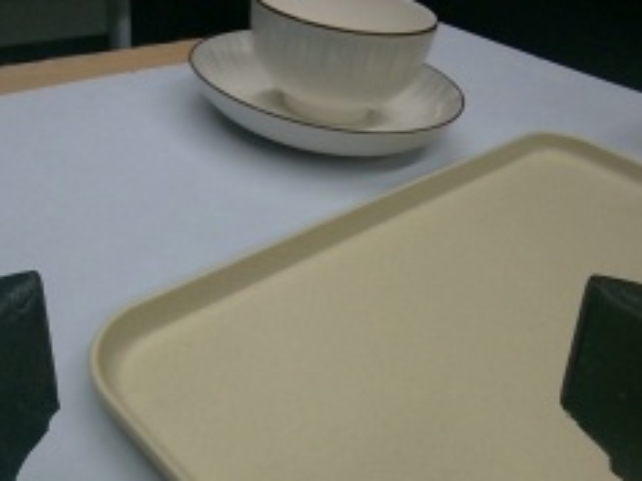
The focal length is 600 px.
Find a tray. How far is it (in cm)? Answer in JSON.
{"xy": [329, 383], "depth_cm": 21.8}
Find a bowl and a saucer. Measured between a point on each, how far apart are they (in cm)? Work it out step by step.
Bowl: at (342, 47), depth ~ 32.3 cm
Saucer: at (435, 107), depth ~ 39.7 cm
Difference in the image plane ~ 7.2 cm
Depth difference = 39.7 - 32.3 = 7.4 cm
Straight-line distance = sqrt(difference in the image plane**2 + depth difference**2) = sqrt(7.2**2 + 7.4**2) = 10.3 cm
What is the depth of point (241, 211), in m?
0.307
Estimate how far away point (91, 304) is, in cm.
23.7
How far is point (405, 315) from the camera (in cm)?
25.4
